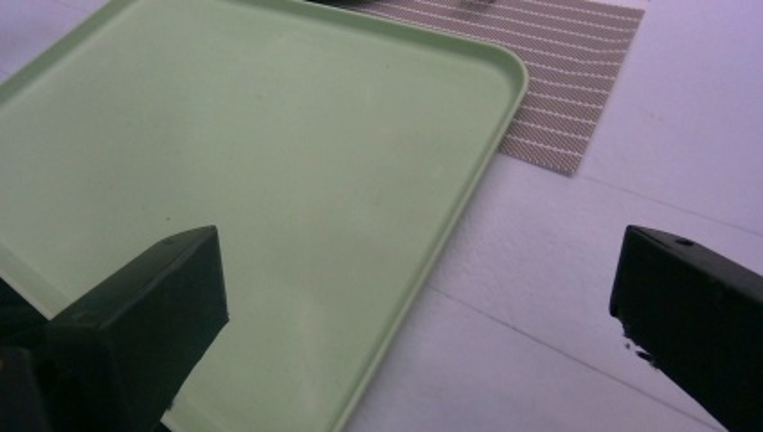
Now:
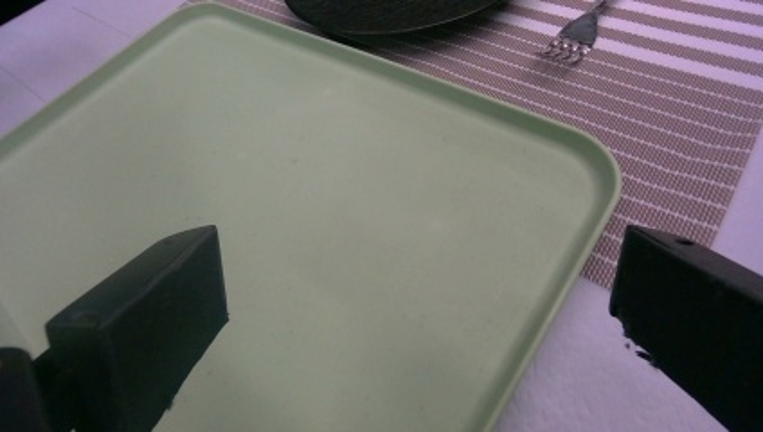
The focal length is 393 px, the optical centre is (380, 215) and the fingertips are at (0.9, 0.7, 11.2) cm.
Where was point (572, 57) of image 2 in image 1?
out of view
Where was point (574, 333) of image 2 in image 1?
[499, 195]
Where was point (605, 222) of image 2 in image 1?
[514, 112]
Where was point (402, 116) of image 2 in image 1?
[349, 52]
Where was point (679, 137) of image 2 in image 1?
[574, 47]
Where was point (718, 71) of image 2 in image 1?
out of view
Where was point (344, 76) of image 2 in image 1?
[296, 26]
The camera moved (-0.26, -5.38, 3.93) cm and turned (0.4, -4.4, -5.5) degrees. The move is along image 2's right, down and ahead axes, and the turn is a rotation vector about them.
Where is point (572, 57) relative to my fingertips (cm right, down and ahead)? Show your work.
In image 1: out of view, so can't triangulate
Depth ≈ 25.0 cm
Right of the camera ≈ 12.3 cm
Down from the camera ≈ -10.2 cm
From the fingertips = (right, down, depth) - fingertips = (12.3, -10.2, 25.0) - (0.9, 0.7, 11.2) = (11.4, -10.9, 13.8) cm
If I closed now, would that point be between the fingertips? no
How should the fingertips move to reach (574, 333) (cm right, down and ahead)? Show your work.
In image 1: (499, 195)
Lens distortion: small
With the camera's turn undone = (499, 195) rotated by (-0.4, 4.4, 5.5) degrees = (534, 211)
Shift in y = 211 - 333 = -122 px
Pixels from centre = 211 - 215 = -4 px
Depth = (focal length × move down - pixels from centre × move ahead) / shift = (393 × (-5.38) - (-4) × 3.93) / (-122) = (-2114.34 - (-15.72)) / (-122) = -2098.62 / (-122) = 17.2 cm
Right of the camera = (x - centre x) × depth / focal length = (574 - 380) × 17.2 / 393 = 8.5 cm
Down from the camera = (y - centre y) × depth / focal length = (333 - 215) × 17.2 / 393 = 5.2 cm
From the fingertips = (right, down, depth) - fingertips = (8.5, 5.2, 17.2) - (0.9, 0.7, 11.2) = (7.6, 4.5, 6.0) cm
If I closed now, would that point be between the fingertips? no
